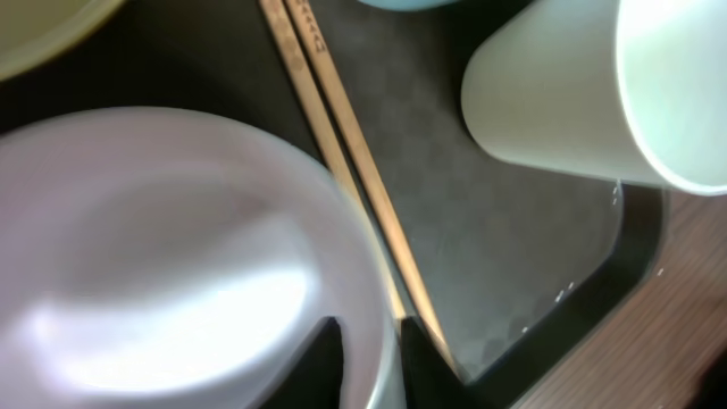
forward gap from the gripper tips along the gripper's pointing direction to the white bowl located at (172, 261) (millimeters) ... 36
end effector lateral offset to the white bowl located at (172, 261) (millimeters) ... 68 left
